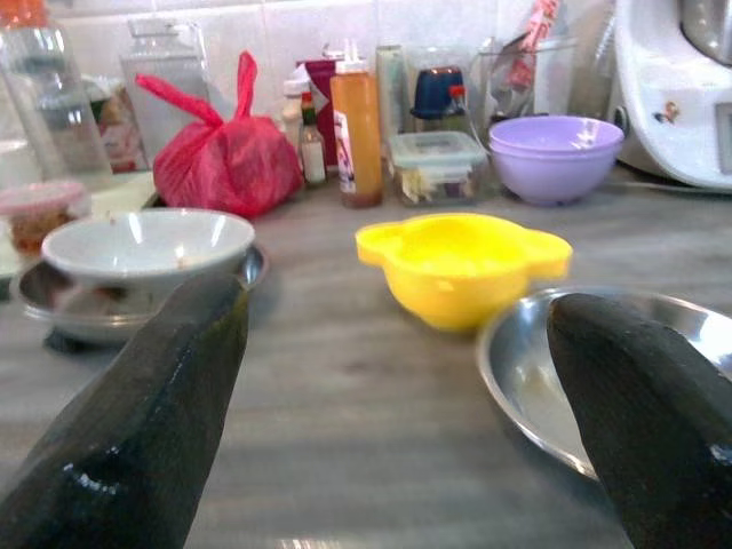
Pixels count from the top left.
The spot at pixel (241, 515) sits 20.4 cm from the camera.
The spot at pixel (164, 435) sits 6.1 cm from the camera.
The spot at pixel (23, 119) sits 56.6 cm from the camera.
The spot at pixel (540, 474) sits 21.1 cm from the camera.
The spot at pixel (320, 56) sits 72.1 cm from the camera.
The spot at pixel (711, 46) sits 52.3 cm from the camera.
